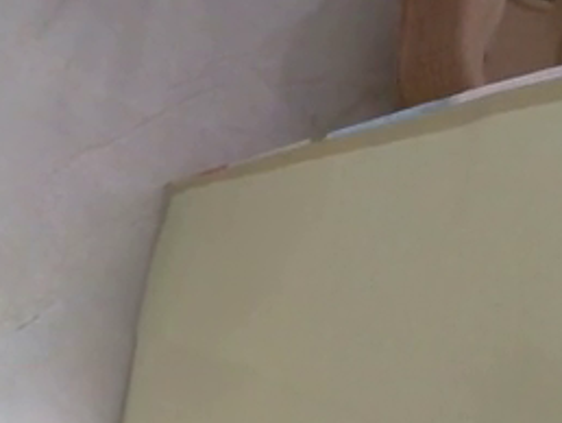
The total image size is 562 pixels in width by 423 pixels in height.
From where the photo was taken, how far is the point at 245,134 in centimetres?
33.9

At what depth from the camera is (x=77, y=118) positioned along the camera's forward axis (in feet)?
1.038

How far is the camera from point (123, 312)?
31.8cm

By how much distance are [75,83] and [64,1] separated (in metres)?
0.031

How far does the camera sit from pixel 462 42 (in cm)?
27.6

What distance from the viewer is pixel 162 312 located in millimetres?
287

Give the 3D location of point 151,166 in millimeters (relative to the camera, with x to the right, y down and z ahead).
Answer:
(-48, -17, 325)

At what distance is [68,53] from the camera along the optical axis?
31.7 cm

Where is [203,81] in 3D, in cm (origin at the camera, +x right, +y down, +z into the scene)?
(-3.0, -5.0, 33.4)

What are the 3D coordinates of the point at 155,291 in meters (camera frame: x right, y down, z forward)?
(-0.044, 0.028, 0.303)

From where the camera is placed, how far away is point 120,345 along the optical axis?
317 mm

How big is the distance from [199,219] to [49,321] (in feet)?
0.264

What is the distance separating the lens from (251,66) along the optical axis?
341mm

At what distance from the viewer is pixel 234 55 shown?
1.112 ft

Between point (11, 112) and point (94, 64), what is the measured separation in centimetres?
3.5
